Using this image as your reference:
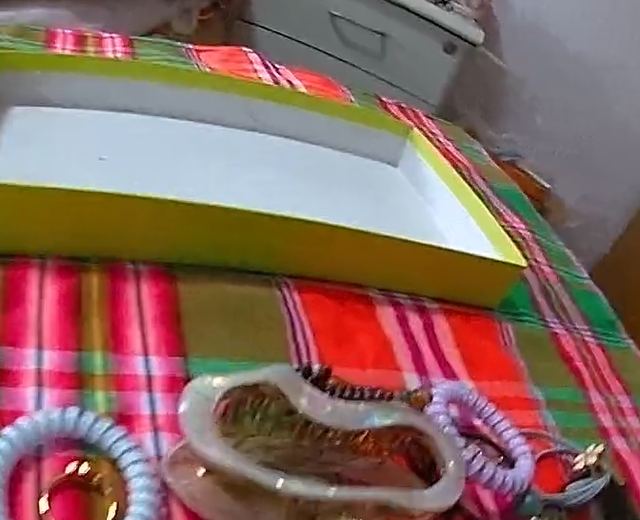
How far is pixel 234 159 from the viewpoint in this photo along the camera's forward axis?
0.33m

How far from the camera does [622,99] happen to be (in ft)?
4.40

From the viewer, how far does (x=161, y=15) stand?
2.612 feet

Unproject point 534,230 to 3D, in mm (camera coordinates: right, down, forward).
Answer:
(177, -34, 465)

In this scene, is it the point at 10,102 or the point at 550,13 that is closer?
the point at 10,102

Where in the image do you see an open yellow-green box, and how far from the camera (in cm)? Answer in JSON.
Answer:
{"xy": [199, 225], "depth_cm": 22.5}

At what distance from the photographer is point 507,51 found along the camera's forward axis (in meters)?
1.37

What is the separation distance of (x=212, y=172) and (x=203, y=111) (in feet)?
0.22

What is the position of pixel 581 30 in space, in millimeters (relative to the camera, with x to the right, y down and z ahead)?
(665, -613, 1293)

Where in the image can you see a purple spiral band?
(480, 434)

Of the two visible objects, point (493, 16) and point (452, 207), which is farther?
point (493, 16)

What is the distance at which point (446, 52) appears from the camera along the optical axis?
3.203ft

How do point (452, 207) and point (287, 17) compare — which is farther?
point (287, 17)

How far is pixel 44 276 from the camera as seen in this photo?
0.20 meters

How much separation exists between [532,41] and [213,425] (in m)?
1.46

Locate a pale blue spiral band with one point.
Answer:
(66, 491)

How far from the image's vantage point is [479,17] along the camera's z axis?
133.5cm

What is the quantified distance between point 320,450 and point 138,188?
16.5 centimetres

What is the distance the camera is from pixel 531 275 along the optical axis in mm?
393

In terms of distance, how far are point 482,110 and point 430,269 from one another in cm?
110.9
